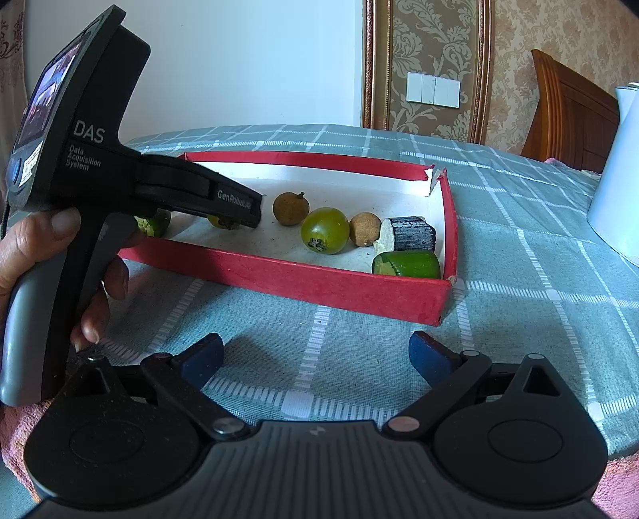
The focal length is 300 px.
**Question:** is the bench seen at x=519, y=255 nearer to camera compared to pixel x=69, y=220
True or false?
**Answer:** False

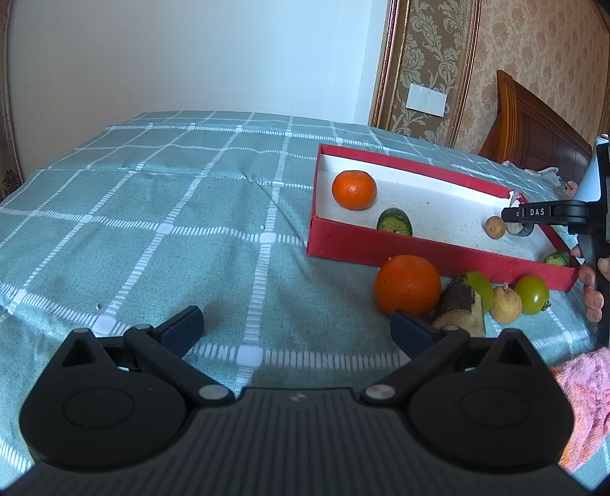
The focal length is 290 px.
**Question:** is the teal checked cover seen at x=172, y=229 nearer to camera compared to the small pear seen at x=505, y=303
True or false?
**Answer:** False

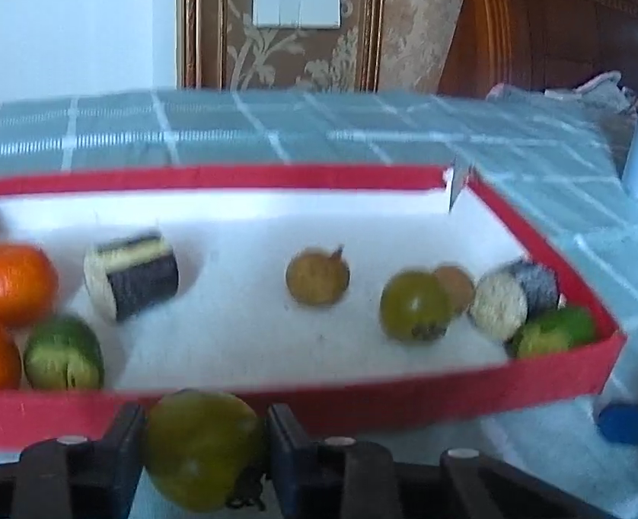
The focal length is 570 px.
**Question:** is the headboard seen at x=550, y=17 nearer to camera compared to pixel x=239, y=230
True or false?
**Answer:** False

